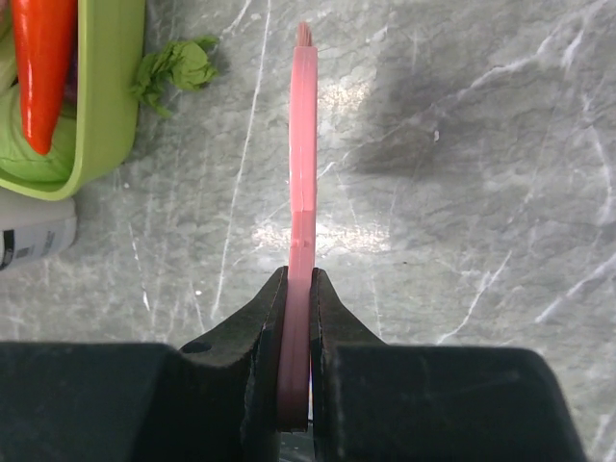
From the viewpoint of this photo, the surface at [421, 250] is 0.30m away.
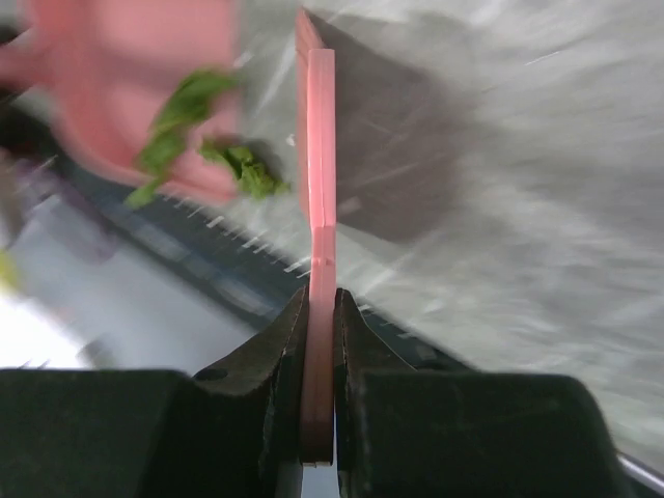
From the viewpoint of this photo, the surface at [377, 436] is 0.03m away.
